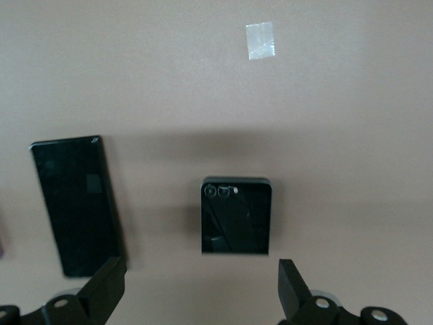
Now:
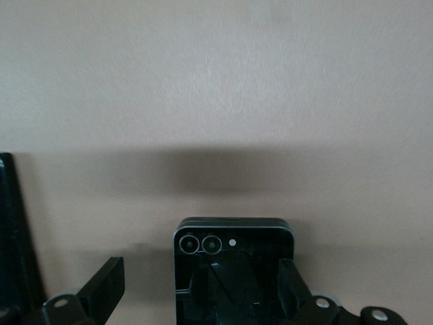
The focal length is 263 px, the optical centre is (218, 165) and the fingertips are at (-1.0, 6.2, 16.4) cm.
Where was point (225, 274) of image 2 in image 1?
[232, 208]
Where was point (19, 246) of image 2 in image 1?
[107, 194]
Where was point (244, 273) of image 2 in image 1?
[243, 208]
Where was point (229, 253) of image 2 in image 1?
[233, 197]
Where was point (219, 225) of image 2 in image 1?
[227, 181]
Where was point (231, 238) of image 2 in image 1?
[235, 188]
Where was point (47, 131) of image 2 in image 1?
[122, 122]
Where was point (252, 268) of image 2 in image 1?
[248, 205]
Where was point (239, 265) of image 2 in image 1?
[241, 203]
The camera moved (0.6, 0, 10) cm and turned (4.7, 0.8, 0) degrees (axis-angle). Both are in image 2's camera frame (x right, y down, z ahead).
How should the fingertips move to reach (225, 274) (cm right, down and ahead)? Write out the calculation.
Same point in image 1: (232, 208)
Lens distortion: small
Without the rotation = (232, 208) rotated by (-4.7, -0.8, 0) degrees = (229, 230)
Disparity in y = 230 - 274 = -44 px
Pixels from centre = 230 - 165 = 65 px
Depth = (focal length * move down - pixels from centre * move ahead) / disparity = (263 * 0 - 65 * 10) / (-44) = (0 - 650) / (-44) = -650 / (-44) = 14.8 cm
Right of the camera = (x - centre x) * depth / focal length = (225 - 218) * 14.8 / 263 = 0.4 cm
Down from the camera = (y - centre y) * depth / focal length = (274 - 165) * 14.8 / 263 = 6.1 cm
From the fingertips = (right, down, depth) - fingertips = (0.4, 6.1, 14.8) - (-1.0, 6.2, 16.4) = (1.4, -0.1, -1.6) cm
Would closing now pinch that exact spot? yes
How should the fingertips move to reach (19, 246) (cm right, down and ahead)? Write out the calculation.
Same point in image 1: (107, 194)
Lens distortion: small
Without the rotation = (107, 194) rotated by (-4.7, -0.8, 0) degrees = (101, 216)
Disparity in x = 101 - 19 = 82 px
Pixels from centre = 101 - 218 = -117 px
Depth = (focal length * move right - pixels from centre * move ahead) / disparity = (263 * 0.6 - (-117) * 10) / 82 = (157.8 - (-1170)) / 82 = 1327.8 / 82 = 16.2 cm
Right of the camera ~ -12.4 cm
Down from the camera ~ 5.1 cm
From the fingertips = (right, down, depth) - fingertips = (-12.4, 5.1, 16.2) - (-1.0, 6.2, 16.4) = (-11.4, -1.1, -0.2) cm
Would closing now pinch that exact spot? no
